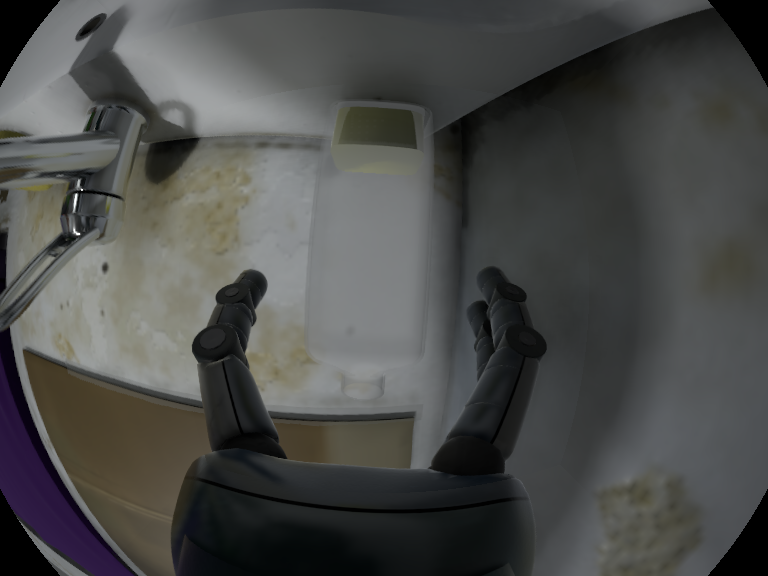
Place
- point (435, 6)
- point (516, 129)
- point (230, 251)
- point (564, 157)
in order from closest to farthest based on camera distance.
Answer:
point (435, 6)
point (564, 157)
point (516, 129)
point (230, 251)

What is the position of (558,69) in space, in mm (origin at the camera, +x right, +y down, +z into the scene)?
(105, -131, 92)

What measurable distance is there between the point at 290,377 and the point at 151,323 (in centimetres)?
12.6

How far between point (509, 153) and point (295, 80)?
0.143m

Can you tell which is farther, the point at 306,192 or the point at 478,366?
the point at 306,192

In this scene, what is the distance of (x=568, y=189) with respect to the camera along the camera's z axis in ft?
0.350

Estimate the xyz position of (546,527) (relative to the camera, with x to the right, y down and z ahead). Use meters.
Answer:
(0.095, 0.140, 0.084)

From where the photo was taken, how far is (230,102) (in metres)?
0.111

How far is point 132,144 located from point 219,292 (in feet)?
0.426

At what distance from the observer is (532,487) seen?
107 mm

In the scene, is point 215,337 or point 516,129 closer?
point 215,337

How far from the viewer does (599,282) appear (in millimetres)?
92

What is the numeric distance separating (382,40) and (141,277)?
0.226m

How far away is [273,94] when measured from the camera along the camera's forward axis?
0.112 metres

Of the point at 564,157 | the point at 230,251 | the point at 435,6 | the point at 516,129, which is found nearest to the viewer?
the point at 435,6

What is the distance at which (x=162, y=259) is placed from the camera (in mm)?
149

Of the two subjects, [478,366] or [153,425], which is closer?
[478,366]

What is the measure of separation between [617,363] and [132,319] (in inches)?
12.41

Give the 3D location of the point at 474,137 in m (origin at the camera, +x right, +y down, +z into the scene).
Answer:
(0.077, -0.129, 0.188)

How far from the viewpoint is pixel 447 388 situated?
0.727 ft

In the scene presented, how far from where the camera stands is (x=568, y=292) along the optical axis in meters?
0.110

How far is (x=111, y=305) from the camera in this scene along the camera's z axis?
0.442ft

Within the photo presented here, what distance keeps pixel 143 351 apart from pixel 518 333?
255 millimetres
